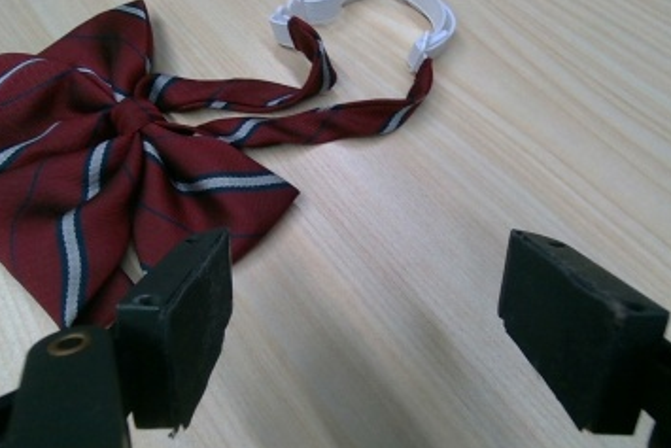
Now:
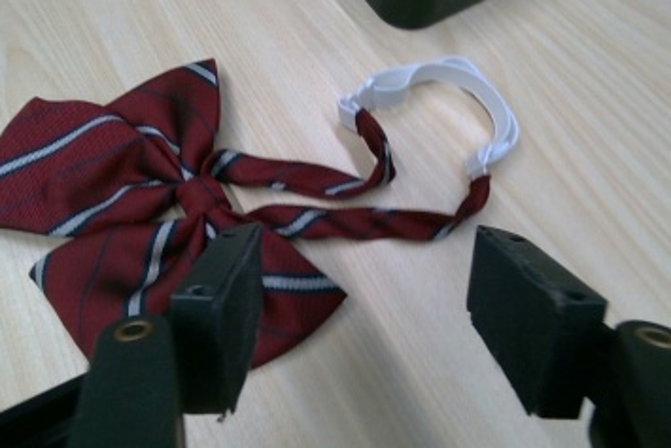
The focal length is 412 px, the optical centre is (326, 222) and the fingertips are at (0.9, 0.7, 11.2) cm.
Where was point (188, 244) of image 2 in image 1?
[124, 160]
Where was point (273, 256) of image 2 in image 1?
[216, 159]
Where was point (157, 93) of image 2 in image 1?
[86, 36]
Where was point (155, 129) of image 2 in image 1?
[86, 68]
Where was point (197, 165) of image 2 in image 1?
[130, 87]
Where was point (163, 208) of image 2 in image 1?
[97, 132]
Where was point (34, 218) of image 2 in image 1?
out of view
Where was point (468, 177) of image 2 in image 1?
[412, 73]
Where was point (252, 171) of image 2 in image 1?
[189, 92]
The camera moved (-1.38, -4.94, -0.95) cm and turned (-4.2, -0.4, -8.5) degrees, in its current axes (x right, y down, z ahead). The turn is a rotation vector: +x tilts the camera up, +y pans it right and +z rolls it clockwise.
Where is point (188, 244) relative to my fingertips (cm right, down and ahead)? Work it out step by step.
In image 1: (124, 160)
Lens distortion: small
Corrected for the turn = (124, 160) rotated by (4.2, 0.4, 8.5) degrees = (138, 100)
Disparity in y = 100 − 244 = -144 px
Pixels from centre = 100 − 222 = -122 px
Depth = (focal length × move down − pixels from centre × move ahead) ÷ disparity = (412 × (-4.94) − (-122) × (-0.95)) ÷ (-144) = (-2035.28 − 115.9) ÷ (-144) = -2151.18 ÷ (-144) = 14.9 cm
Right of the camera = (x − centre x) × depth ÷ focal length = (188 − 326) × 14.9 ÷ 412 = -5.0 cm
Down from the camera = (y − centre y) × depth ÷ focal length = (244 − 222) × 14.9 ÷ 412 = 0.8 cm
From the fingertips = (right, down, depth) − fingertips = (-5.0, 0.8, 14.9) − (0.9, 0.7, 11.2) = (-5.9, 0.1, 3.7) cm
Between the fingers? no
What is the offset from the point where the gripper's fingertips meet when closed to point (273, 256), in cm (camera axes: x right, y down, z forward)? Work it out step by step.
In image 1: (216, 159)
Lens distortion: small
Corrected for the turn = (216, 159) rotated by (4.2, 0.4, 8.5) degrees = (230, 112)
Disparity in y = 112 − 256 = -144 px
Pixels from centre = 112 − 222 = -110 px
Depth = (focal length × move down − pixels from centre × move ahead) ÷ disparity = (412 × (-4.94) − (-110) × (-0.95)) ÷ (-144) = (-2035.28 − 104.5) ÷ (-144) = -2139.78 ÷ (-144) = 14.9 cm
Right of the camera = (x − centre x) × depth ÷ focal length = (273 − 326) × 14.9 ÷ 412 = -1.9 cm
Down from the camera = (y − centre y) × depth ÷ focal length = (256 − 222) × 14.9 ÷ 412 = 1.2 cm
From the fingertips = (right, down, depth) − fingertips = (-1.9, 1.2, 14.9) − (0.9, 0.7, 11.2) = (-2.8, 0.5, 3.7) cm
Between the fingers? no
